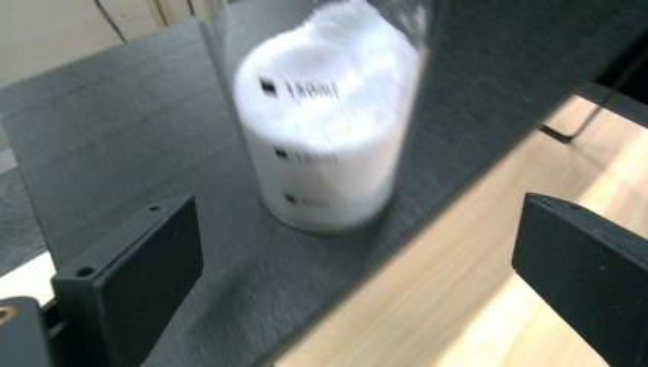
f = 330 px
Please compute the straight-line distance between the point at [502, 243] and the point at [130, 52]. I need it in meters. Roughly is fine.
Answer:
Around 0.37m.
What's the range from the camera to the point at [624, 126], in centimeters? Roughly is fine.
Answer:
Approximately 44cm.
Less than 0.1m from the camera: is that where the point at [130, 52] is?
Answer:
No
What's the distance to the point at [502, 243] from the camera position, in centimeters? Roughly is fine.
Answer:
Approximately 35cm.
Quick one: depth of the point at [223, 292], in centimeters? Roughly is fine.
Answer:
Estimated at 12cm.
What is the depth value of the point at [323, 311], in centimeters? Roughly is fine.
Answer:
The camera is 12cm from the point at [323, 311].
